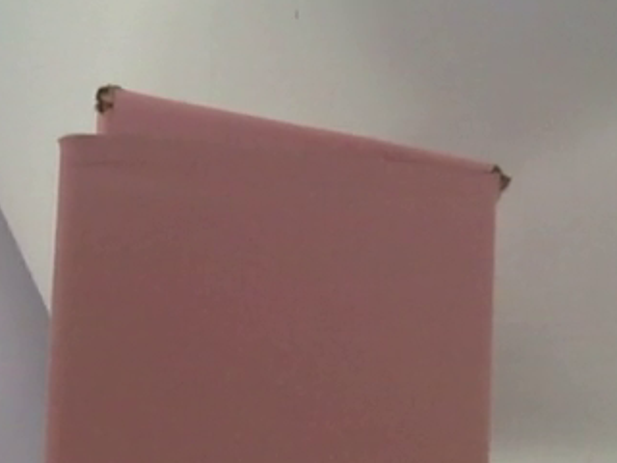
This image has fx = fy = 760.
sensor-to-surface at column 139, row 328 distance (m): 0.062
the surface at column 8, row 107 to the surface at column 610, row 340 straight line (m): 0.472
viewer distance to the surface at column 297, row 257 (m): 0.066
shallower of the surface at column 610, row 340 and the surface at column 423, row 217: surface at column 423, row 217
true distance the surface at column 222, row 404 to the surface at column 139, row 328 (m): 0.010
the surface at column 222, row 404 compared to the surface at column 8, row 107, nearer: surface at column 222, row 404
